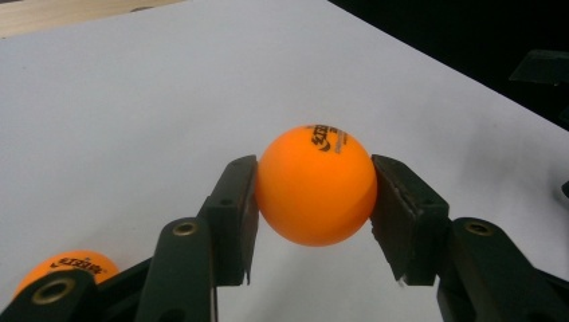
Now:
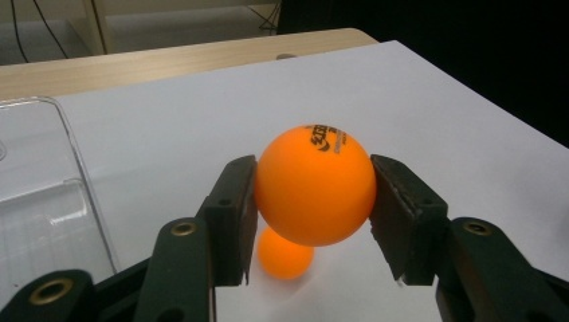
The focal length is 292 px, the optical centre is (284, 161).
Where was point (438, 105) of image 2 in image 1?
[333, 47]
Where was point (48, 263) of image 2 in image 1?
out of view
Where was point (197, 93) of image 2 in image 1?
out of view
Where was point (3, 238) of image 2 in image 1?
out of view
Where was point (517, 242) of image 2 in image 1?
hidden
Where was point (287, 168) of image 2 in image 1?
moved
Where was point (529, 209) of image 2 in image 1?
[433, 153]
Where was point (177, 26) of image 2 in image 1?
out of view
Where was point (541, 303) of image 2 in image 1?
on the gripper
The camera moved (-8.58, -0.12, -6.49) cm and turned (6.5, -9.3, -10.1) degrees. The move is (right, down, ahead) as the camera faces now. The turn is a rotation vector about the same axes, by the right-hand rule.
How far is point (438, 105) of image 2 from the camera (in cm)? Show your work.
Match in image 1: (333, 47)
Lens distortion: small
With the camera's turn undone = (333, 47) rotated by (-6.5, 9.3, 10.1) degrees = (398, 94)
Parallax in x = 398 - 438 = -40 px
Pixels from centre = 398 - 284 = 114 px
Depth = (focal length * move right - pixels from centre * move ahead) / parallax = (292 * (-8.58) - 114 * (-6.49)) / (-40) = (-2505.36 - (-739.86)) / (-40) = -1765.5 / (-40) = 44.1 cm
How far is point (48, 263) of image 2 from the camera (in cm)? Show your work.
Match in image 1: out of view, so can't triangulate
Depth ≈ 18.4 cm
